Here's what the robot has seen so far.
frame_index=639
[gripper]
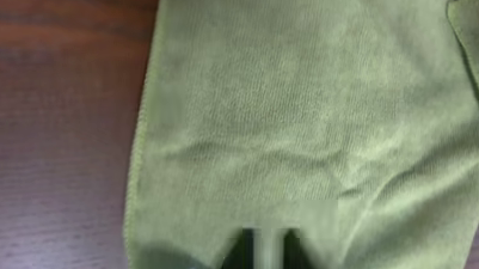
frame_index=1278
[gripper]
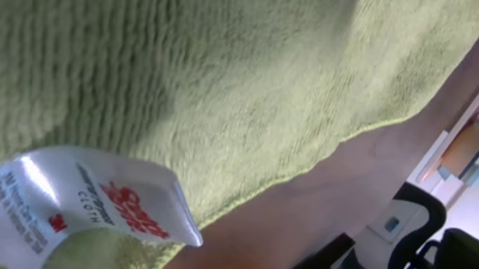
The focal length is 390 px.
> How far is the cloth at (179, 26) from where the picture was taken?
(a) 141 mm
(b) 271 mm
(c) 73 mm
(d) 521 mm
c
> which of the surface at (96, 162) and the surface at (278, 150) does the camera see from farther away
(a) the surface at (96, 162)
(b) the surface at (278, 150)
b
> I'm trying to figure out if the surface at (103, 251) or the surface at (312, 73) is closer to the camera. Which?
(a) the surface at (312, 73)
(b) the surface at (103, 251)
b
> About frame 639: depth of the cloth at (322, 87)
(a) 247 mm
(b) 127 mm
a
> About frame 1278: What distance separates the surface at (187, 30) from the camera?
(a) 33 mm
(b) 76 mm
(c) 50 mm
b
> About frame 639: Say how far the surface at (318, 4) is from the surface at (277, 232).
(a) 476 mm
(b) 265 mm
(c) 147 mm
c
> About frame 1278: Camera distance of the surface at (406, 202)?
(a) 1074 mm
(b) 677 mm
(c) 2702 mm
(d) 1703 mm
d
